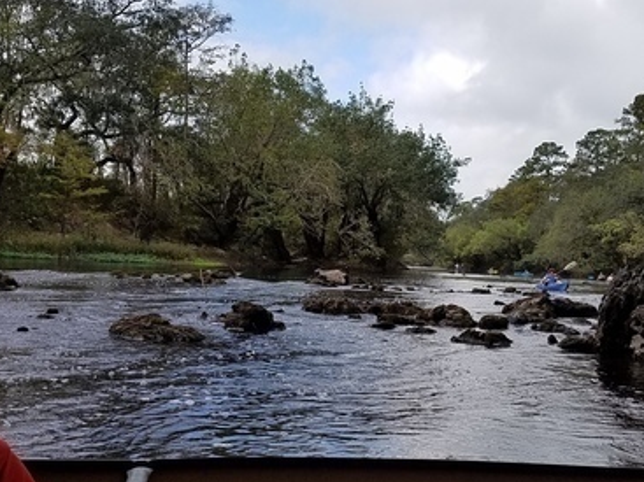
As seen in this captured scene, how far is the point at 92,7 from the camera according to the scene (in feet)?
156

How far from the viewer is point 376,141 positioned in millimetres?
48918

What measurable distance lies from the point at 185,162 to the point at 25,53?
1000 cm

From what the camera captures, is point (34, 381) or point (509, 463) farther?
point (34, 381)

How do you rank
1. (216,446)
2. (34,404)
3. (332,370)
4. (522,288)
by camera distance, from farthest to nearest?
(522,288), (332,370), (34,404), (216,446)

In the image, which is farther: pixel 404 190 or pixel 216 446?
pixel 404 190

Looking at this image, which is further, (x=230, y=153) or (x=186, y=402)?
(x=230, y=153)

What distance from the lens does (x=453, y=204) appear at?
5422cm

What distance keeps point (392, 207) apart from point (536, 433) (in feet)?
139

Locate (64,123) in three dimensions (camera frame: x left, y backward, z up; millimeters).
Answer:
(14727, -46507, 6755)

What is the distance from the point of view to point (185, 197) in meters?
47.2

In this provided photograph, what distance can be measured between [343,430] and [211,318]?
9.59 m

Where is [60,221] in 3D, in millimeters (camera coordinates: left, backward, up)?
(13920, -43393, 1035)

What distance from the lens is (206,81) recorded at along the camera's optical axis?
161ft

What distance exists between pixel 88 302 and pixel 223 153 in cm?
2858

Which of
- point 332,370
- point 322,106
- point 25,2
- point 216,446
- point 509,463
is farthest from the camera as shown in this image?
point 322,106

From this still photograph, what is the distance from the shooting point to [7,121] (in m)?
41.7

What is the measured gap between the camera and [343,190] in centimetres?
4890

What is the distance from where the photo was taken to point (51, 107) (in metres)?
46.0

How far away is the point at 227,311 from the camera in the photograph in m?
19.2

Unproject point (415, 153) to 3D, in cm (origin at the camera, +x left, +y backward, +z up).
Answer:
(-601, -5018, 567)

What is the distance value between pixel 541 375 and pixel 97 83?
129 ft

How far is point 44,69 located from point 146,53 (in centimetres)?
711
